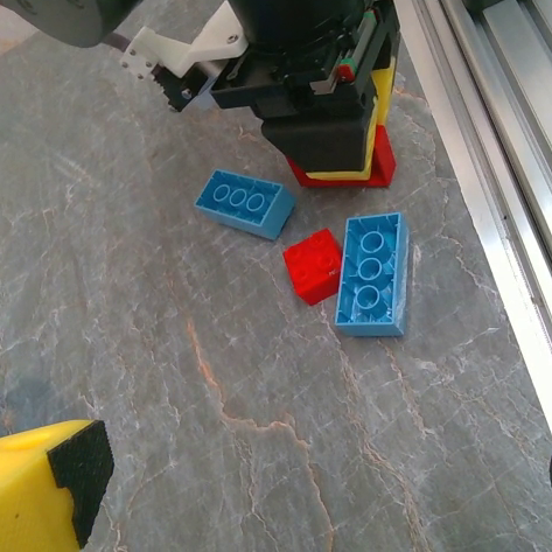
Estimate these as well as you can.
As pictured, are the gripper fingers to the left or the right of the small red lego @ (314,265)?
Right
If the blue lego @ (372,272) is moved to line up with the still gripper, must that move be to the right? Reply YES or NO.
NO
